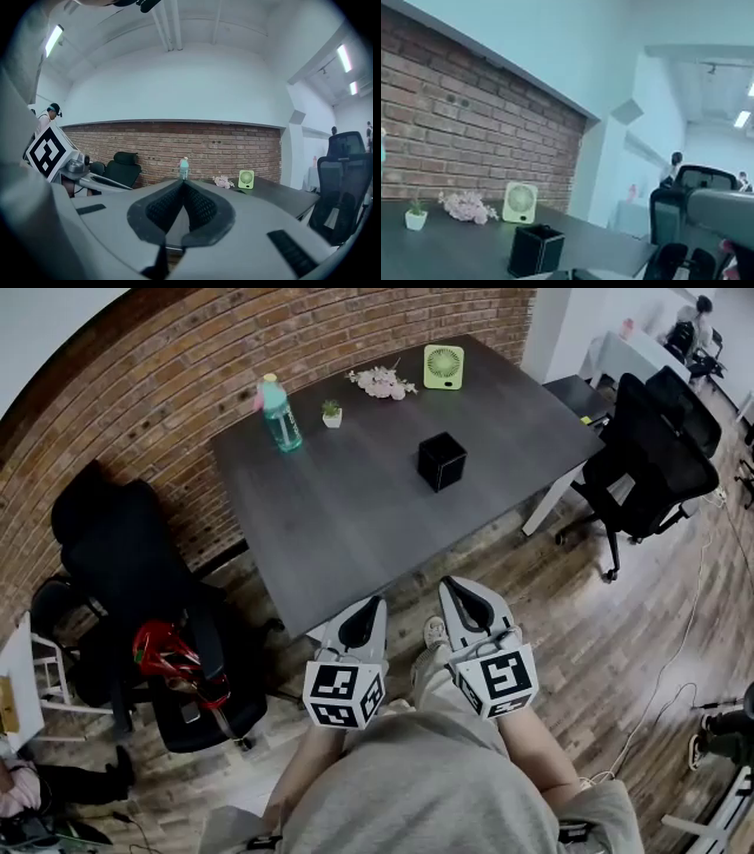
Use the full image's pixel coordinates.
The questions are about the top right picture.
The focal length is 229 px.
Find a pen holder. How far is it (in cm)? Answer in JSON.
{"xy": [533, 251], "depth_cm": 48.2}
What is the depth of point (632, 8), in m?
1.844
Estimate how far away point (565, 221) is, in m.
1.103
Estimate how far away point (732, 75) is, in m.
3.248
